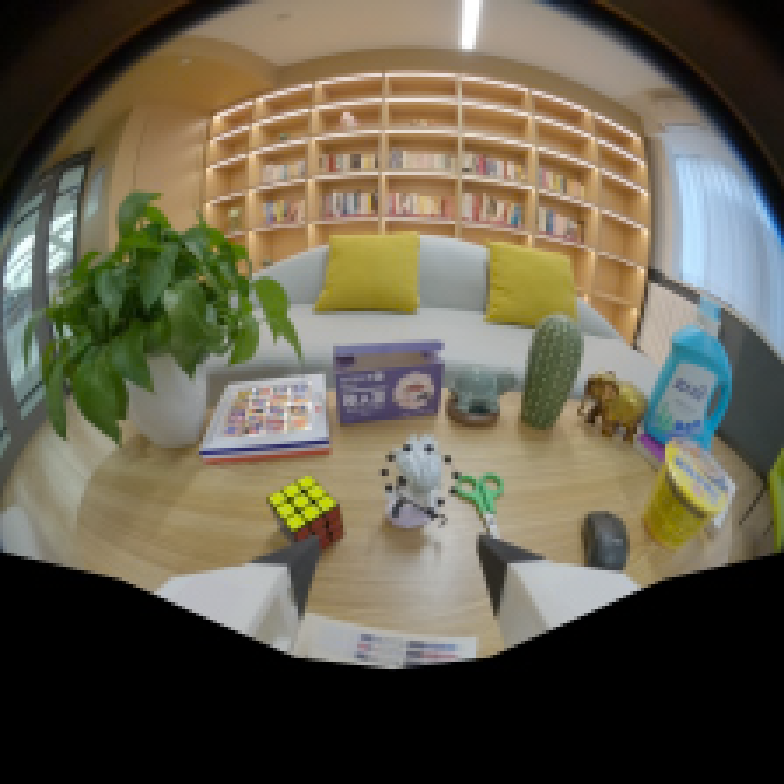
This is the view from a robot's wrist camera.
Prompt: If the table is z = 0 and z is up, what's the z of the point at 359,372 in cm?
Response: 9

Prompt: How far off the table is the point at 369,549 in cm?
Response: 0

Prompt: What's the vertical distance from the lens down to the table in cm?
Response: 30

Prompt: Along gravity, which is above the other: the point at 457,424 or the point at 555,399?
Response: point at 555,399

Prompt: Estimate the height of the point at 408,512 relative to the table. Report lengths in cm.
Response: 2

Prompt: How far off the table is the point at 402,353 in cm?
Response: 11

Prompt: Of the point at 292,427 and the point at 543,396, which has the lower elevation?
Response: point at 292,427

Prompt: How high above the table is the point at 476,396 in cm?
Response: 6

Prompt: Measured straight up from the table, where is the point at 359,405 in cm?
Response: 4

